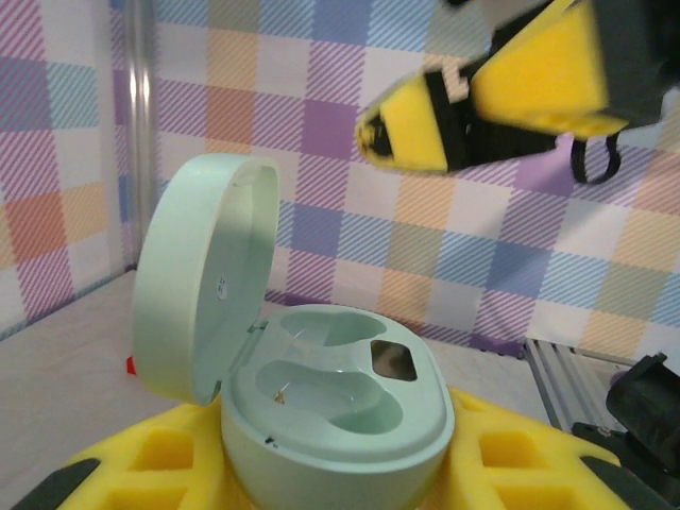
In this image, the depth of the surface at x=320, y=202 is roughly 28.9 in.
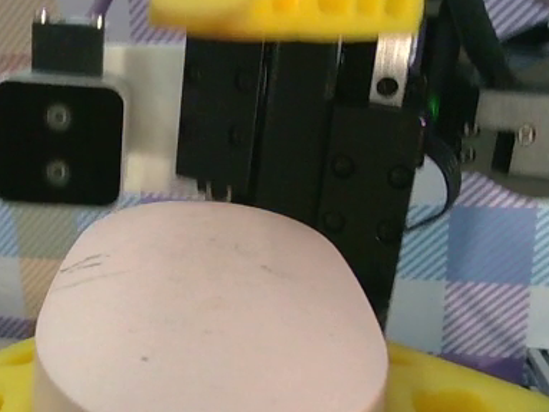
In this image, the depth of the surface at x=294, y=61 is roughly 5.9 in.
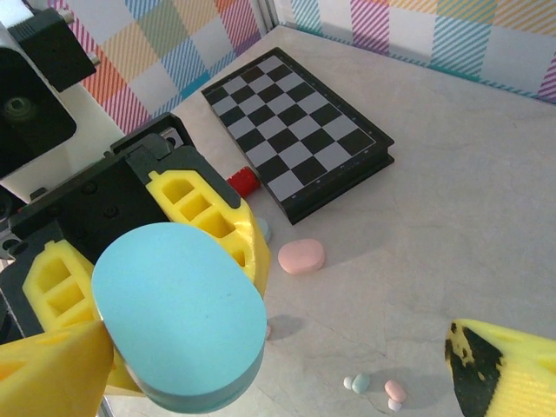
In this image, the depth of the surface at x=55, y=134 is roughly 4.7 in.
